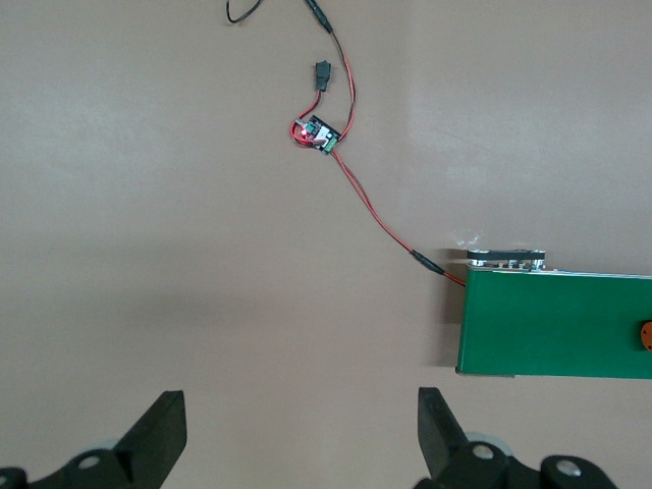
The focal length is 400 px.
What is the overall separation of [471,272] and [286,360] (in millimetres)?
308

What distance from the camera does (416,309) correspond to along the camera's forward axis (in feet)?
2.009

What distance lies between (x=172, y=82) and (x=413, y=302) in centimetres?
47.6

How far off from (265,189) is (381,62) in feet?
0.802

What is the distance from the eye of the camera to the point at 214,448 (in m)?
0.641

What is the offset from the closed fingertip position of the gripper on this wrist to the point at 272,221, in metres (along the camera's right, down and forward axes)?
(-0.074, -0.103, 0.422)

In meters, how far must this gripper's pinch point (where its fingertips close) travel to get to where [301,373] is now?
0.481

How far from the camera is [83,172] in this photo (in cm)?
56.9

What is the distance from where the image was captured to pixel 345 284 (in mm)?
604

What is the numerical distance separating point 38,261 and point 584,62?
2.793ft

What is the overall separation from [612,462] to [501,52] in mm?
687

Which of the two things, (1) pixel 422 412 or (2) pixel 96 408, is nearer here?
(1) pixel 422 412

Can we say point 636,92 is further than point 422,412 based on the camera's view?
Yes

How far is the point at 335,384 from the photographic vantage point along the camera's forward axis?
2.064ft

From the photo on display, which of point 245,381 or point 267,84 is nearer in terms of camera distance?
point 267,84

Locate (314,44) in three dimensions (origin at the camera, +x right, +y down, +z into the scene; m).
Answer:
(-0.021, -0.286, 0.549)

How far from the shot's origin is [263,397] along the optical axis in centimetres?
63.0

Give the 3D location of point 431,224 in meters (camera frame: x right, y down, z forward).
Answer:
(0.153, -0.036, 0.592)

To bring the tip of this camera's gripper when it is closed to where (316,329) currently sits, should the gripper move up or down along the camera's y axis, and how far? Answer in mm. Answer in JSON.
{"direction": "down", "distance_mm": 63}

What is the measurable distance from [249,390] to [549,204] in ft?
1.793

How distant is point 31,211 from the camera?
1.886 feet

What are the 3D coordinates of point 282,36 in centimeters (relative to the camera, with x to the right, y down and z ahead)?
(-6.5, -29.6, 54.6)

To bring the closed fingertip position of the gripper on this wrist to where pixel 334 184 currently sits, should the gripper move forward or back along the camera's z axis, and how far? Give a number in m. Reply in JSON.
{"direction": "forward", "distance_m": 0.416}

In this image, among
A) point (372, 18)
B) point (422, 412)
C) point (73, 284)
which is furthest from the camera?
point (73, 284)

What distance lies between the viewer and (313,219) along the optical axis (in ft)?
1.928

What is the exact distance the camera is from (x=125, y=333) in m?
0.608

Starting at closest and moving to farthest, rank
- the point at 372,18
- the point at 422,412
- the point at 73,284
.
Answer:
1. the point at 422,412
2. the point at 372,18
3. the point at 73,284
